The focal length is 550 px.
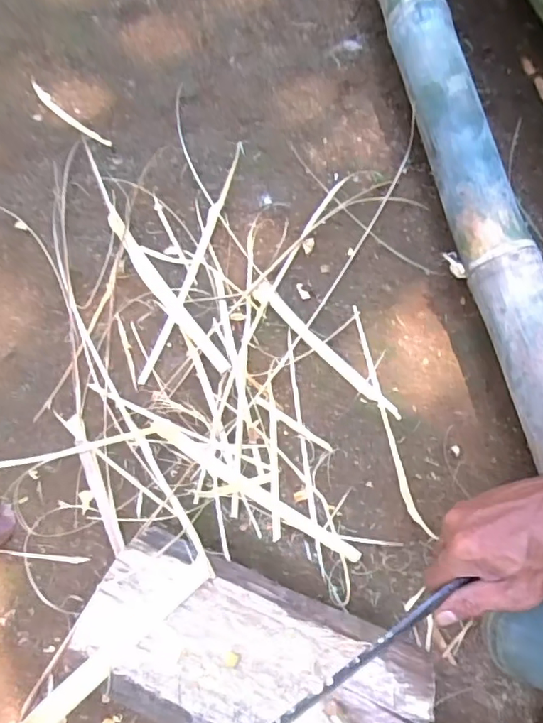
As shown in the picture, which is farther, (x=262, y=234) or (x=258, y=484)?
(x=262, y=234)

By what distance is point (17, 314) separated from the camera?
664 millimetres

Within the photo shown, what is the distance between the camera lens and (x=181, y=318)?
2.187 ft

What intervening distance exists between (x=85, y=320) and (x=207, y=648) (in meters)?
0.394

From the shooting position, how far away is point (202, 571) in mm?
450

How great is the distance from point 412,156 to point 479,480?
17.59 inches

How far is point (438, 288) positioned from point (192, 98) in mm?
470

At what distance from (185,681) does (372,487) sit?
0.881 ft

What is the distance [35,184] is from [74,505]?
1.461 feet

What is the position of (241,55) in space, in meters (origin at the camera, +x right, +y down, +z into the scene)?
(-0.047, -0.478, 0.865)

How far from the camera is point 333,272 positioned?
27.71 inches

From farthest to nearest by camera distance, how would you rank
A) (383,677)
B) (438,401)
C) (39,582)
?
(438,401)
(39,582)
(383,677)

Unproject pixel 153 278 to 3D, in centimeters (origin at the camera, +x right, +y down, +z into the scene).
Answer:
(-14.6, -10.3, 68.5)

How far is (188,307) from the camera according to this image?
67.4cm

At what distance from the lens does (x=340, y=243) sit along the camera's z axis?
0.714 metres

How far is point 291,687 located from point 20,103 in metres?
0.863

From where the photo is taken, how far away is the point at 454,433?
0.620 metres

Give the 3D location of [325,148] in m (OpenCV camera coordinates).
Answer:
(0.076, -0.299, 0.776)

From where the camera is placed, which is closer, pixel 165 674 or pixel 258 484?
pixel 165 674

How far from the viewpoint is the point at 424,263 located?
0.704 meters

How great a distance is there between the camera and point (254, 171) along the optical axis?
0.757m

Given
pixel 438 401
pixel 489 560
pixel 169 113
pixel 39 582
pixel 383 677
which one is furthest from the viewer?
pixel 169 113
